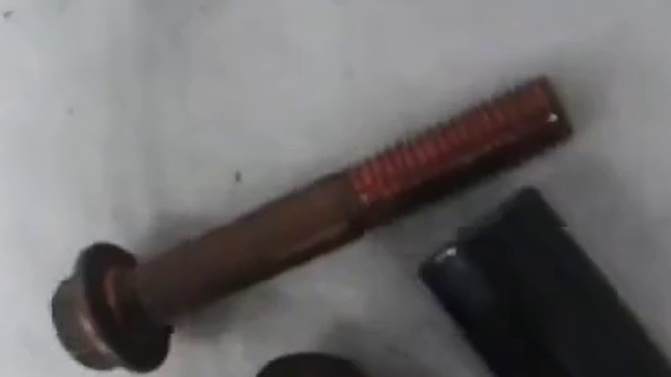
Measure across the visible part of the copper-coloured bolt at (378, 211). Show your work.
Physical span ≈ 6.9 cm
Opposite edges: (59, 331), (551, 147)
Apparent span = √((551 - 59)² + (331 - 147)²) = 525 px
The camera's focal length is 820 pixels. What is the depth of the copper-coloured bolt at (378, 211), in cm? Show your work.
Depth = focal length · physical span / apparent span = 820 · 6.9 / 525 = 10.8 cm
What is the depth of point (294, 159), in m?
0.115
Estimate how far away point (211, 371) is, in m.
0.126
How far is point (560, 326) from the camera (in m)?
0.090
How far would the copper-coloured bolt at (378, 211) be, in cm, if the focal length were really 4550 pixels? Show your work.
Depth = focal length · physical span / apparent span = 4550 · 6.9 / 525 = 59.8 cm
